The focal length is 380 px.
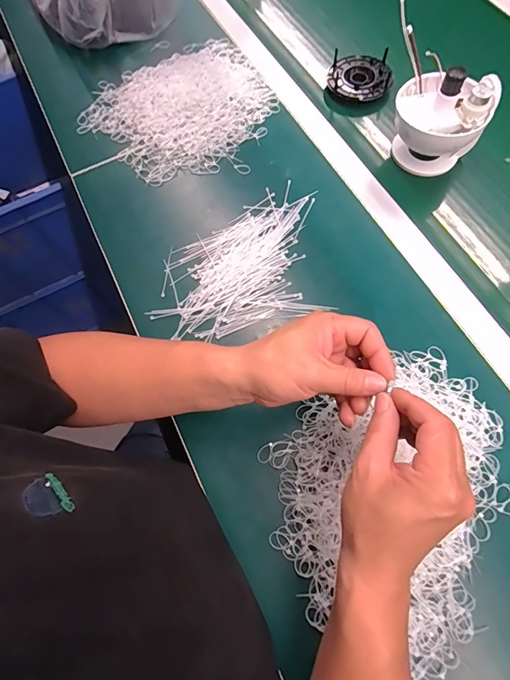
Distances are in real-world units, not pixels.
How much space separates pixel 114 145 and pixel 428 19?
0.748 metres

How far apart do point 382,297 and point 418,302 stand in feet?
0.138

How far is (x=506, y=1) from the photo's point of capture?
0.738 m

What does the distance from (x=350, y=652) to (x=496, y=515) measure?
0.217 metres

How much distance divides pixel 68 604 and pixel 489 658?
357 mm

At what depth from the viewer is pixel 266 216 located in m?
0.519

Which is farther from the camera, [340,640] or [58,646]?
[340,640]

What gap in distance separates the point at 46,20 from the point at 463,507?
96.7cm

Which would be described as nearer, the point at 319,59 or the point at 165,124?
the point at 165,124

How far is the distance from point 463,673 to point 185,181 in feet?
2.089

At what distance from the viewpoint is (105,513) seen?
26.5 centimetres

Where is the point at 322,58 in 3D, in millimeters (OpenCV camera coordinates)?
(118, -490, 660)

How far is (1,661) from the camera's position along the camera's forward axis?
0.534 ft

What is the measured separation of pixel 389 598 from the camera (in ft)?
0.825

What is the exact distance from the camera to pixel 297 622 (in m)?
0.349

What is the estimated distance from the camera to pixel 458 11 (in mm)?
789

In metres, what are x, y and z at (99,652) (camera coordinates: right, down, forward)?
(-0.080, 0.160, 0.195)

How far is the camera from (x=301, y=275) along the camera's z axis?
0.485m

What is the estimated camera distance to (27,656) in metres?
0.171

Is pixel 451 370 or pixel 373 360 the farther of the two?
pixel 451 370

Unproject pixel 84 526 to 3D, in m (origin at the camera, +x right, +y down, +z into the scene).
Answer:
(-0.109, 0.119, 0.242)

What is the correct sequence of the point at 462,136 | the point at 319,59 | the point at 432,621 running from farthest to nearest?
the point at 319,59
the point at 462,136
the point at 432,621

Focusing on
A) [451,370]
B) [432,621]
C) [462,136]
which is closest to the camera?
[432,621]
